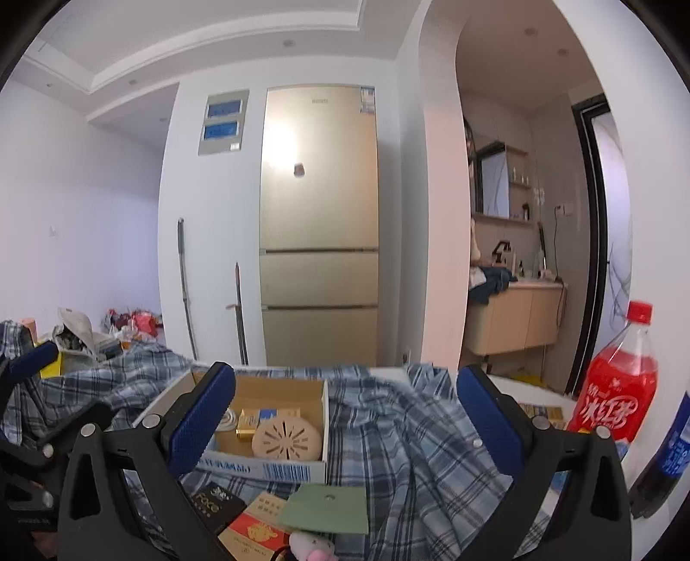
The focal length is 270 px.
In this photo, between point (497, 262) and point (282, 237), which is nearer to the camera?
point (282, 237)

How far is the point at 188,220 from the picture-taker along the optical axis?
1536 millimetres

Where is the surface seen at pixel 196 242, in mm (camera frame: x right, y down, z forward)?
(-989, -307, 1561)

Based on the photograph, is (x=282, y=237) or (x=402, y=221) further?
(x=402, y=221)

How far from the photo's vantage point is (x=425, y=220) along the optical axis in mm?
1253

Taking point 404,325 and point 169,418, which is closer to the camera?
point 169,418

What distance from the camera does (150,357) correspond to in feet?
1.429

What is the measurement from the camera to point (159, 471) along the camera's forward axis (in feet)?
0.139

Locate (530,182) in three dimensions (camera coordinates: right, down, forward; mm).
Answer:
(1495, -845, 1616)

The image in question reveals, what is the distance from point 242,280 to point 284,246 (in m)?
0.659

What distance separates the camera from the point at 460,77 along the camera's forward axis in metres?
1.378

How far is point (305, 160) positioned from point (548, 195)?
1852 millimetres

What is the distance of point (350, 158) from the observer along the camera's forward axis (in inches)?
42.12

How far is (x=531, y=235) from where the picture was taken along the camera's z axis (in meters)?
1.675

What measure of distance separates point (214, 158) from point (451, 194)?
4.930ft

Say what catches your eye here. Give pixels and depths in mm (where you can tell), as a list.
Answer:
- small pink plush [311, 546]
- dark bottle [663, 457]
- red drink bottle [617, 388]
- fridge [318, 229]: 1107 mm
- green card [327, 508]: 167 mm

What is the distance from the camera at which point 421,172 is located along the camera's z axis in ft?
4.108

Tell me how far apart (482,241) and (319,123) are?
131.5cm
